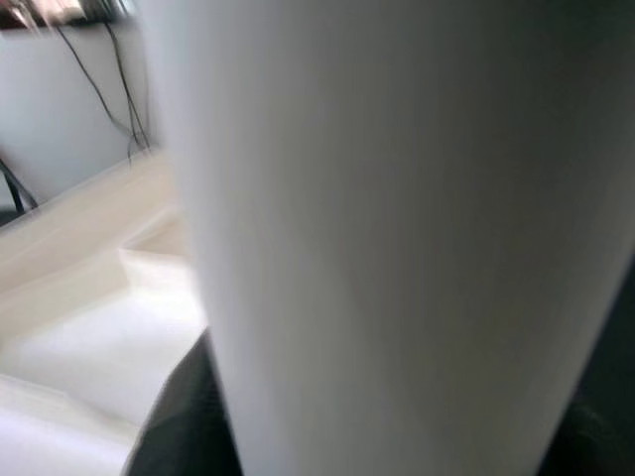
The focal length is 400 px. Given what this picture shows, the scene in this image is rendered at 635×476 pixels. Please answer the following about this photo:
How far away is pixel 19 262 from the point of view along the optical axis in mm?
306

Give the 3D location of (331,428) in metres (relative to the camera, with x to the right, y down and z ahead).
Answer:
(0.002, 0.029, 0.059)

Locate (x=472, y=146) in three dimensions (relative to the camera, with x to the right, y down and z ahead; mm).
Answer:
(16, -9, 42)

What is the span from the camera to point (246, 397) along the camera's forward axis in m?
0.062

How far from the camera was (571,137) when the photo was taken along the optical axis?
0.143 ft

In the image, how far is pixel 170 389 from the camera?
65 millimetres

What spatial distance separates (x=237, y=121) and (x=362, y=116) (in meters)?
0.014

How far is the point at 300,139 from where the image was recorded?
0.044 m

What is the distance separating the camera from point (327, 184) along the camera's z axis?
0.148 ft

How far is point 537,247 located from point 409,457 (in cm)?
3.6

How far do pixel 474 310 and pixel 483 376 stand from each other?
0.43 inches

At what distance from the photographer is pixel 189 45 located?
44 mm

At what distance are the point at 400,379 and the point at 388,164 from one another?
2.9 cm

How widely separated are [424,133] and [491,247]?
0.052 feet

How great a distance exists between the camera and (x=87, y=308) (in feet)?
0.907

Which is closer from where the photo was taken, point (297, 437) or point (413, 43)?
point (413, 43)

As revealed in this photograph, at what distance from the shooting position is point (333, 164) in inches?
1.73

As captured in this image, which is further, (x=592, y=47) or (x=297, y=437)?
(x=297, y=437)

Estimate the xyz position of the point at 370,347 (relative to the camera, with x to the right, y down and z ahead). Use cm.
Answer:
(0.7, 1.5, 5.2)
